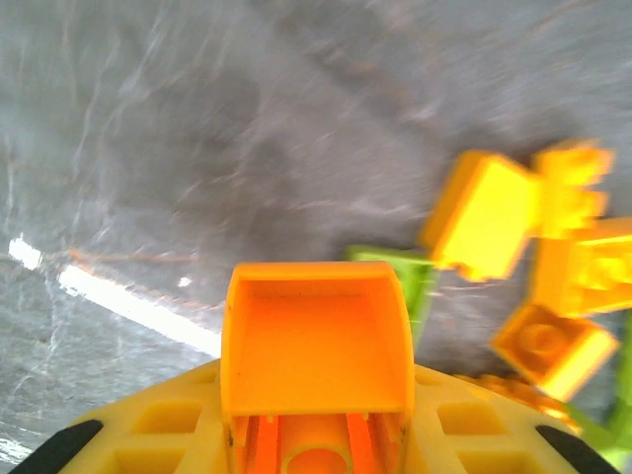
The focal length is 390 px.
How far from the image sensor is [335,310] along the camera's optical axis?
8.3 cm

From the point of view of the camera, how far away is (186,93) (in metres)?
0.115

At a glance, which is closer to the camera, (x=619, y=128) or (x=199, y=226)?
(x=199, y=226)

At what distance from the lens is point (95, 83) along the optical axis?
0.109 m

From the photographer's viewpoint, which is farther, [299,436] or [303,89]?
[303,89]

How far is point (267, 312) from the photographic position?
83 millimetres

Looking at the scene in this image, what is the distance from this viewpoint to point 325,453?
0.079 m

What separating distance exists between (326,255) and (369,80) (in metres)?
0.061

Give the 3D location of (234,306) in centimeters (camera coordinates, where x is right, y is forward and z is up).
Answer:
(-1.4, 7.1, -1.2)

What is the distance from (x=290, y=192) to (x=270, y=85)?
0.113 feet

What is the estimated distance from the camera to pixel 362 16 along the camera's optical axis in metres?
0.121

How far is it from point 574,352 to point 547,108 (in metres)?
0.093

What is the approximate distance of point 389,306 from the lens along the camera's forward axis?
7.4 centimetres

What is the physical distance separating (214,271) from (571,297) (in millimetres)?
135

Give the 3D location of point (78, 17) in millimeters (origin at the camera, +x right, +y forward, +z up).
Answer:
(-63, 103, 59)

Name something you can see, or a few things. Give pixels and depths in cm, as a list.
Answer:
- small orange plastic brick (316,341): 7.7 cm

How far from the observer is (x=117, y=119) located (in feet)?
0.370

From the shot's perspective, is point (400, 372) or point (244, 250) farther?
point (244, 250)
